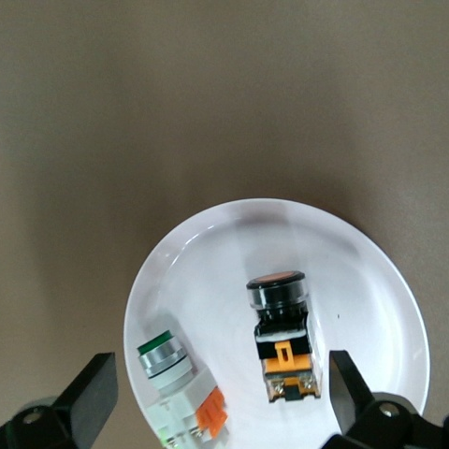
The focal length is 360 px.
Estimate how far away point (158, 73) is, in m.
0.247
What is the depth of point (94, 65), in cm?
25.9
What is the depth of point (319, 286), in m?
0.221
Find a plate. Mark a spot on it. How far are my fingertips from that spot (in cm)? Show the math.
Where the fingertips would meet: at (222, 357), depth ≈ 16.4 cm
Plate: at (189, 289), depth ≈ 24.1 cm
Ahead = object depth - fingertip depth = 24.1 - 16.4 = 7.7 cm
Right of the fingertips ≈ -2.7 cm
Down from the fingertips ≈ -1.7 cm
Total distance = √(ahead² + right² + down²) = √(7.7² + (-2.7)² + (-1.7)²) = 8.3 cm
